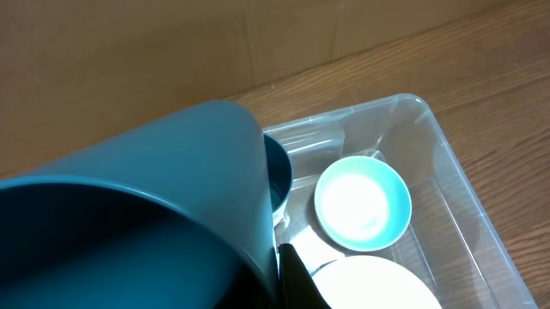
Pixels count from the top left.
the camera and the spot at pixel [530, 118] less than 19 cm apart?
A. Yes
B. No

B. No

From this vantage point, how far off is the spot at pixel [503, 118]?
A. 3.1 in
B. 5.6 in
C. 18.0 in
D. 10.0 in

C. 18.0 in

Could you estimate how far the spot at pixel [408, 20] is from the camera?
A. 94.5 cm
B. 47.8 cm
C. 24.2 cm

B. 47.8 cm

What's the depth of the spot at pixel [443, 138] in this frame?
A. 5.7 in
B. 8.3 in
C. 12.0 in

C. 12.0 in

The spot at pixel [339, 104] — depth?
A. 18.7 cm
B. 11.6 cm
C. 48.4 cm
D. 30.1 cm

C. 48.4 cm

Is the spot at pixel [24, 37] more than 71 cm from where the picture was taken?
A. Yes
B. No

B. No

